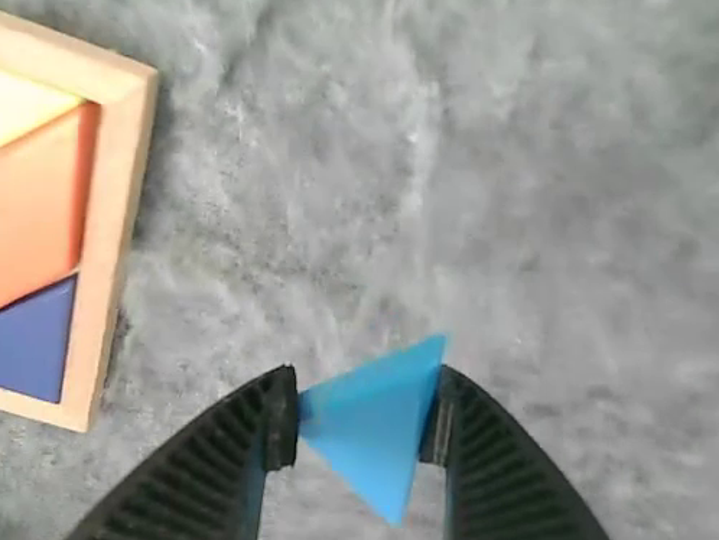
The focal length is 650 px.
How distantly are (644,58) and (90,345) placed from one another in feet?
0.583

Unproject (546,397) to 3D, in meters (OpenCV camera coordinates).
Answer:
(0.062, 0.042, 0.217)

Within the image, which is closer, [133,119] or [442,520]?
[133,119]

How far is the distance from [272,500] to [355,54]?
0.162 meters

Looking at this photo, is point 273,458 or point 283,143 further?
point 283,143

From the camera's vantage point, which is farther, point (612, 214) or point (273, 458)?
point (612, 214)

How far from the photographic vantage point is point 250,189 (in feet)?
0.607

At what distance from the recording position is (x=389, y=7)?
0.162 meters

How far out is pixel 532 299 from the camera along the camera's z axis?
0.655ft

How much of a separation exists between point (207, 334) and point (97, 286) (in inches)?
1.42

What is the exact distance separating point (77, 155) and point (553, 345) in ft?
0.495

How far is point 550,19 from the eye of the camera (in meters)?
0.163

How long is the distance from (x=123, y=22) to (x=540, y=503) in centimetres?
14.6

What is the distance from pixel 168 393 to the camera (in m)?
0.220

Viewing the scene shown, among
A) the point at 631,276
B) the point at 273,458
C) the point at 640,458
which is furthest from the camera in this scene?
the point at 640,458

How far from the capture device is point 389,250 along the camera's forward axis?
0.193m

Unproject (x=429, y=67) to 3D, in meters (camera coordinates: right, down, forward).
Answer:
(0.018, -0.052, 0.168)

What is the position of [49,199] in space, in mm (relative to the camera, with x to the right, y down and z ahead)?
(-88, -20, 185)

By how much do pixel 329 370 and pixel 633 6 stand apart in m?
0.134

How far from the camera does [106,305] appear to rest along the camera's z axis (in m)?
0.198

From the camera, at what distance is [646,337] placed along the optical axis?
20.5 cm

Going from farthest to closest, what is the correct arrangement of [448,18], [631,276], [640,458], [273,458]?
[640,458]
[631,276]
[448,18]
[273,458]

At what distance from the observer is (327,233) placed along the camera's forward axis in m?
0.191
